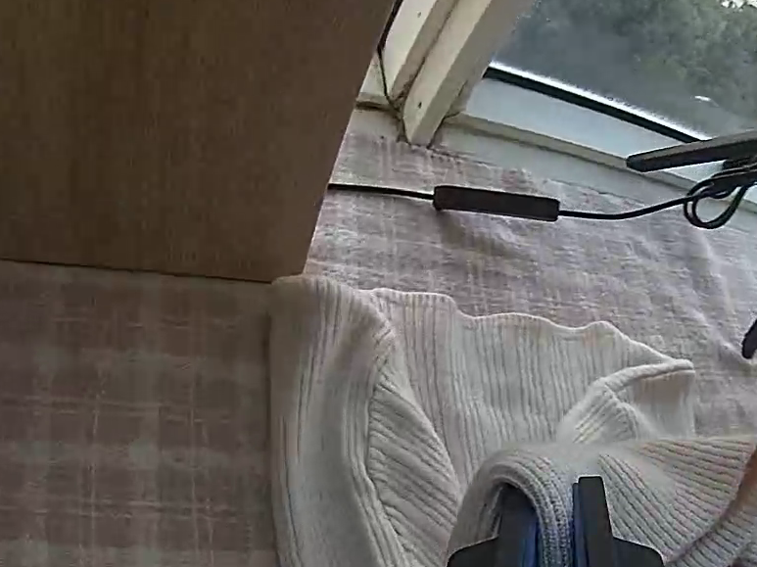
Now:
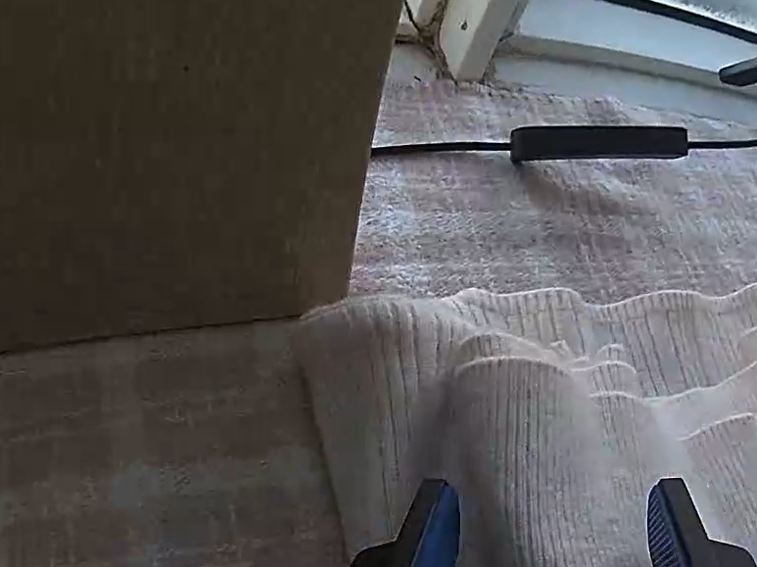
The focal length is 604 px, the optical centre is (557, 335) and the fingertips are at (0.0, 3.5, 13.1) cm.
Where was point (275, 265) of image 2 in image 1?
[255, 243]
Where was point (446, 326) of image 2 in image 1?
[361, 307]
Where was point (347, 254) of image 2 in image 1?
[306, 246]
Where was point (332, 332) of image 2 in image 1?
[291, 296]
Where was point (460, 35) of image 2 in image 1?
[417, 108]
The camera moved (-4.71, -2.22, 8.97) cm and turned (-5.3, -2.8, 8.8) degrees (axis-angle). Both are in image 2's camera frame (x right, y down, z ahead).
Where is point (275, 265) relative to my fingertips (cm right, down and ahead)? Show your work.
Same point in image 1: (255, 243)
Lens distortion: too large to triangulate
Estimated depth ~ 14.4 cm
Right of the camera ~ -7.3 cm
Down from the camera ~ -1.8 cm
From the fingertips = (right, down, depth) - fingertips = (-7.3, -1.8, 14.4) - (0.0, 3.5, 13.1) = (-7.3, -5.3, 1.3) cm
Between the fingers? no
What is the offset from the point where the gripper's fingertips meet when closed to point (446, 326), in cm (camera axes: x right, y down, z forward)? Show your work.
Same point in image 1: (361, 307)
Lens distortion: too large to triangulate
Estimated depth ~ 15.4 cm
Right of the camera = (x - centre x) * depth / focal length = (446 - 557) * 15.4 / 604 = -2.8 cm
Down from the camera = (y - centre y) * depth / focal length = (326 - 335) * 15.4 / 604 = -0.2 cm
From the fingertips = (right, down, depth) - fingertips = (-2.8, -0.2, 15.4) - (0.0, 3.5, 13.1) = (-2.8, -3.7, 2.3) cm
Between the fingers? no
